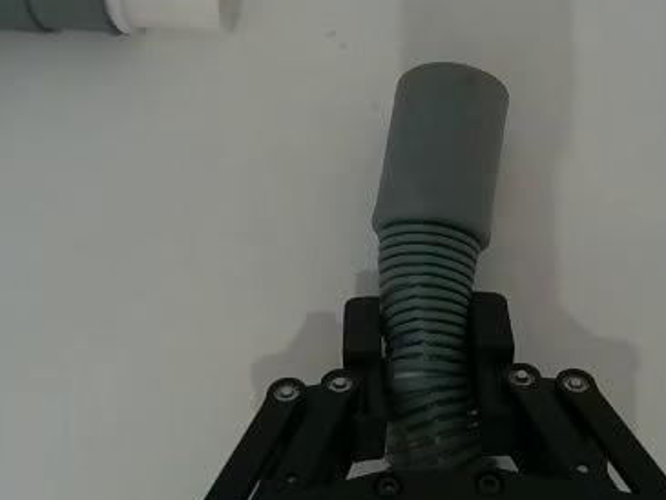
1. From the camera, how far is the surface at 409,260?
approximately 6.8 inches
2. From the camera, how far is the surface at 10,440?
approximately 7.7 inches
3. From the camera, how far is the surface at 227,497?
approximately 5.3 inches
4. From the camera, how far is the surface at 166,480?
approximately 7.3 inches
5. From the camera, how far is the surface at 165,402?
approximately 7.5 inches
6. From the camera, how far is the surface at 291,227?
approximately 7.9 inches
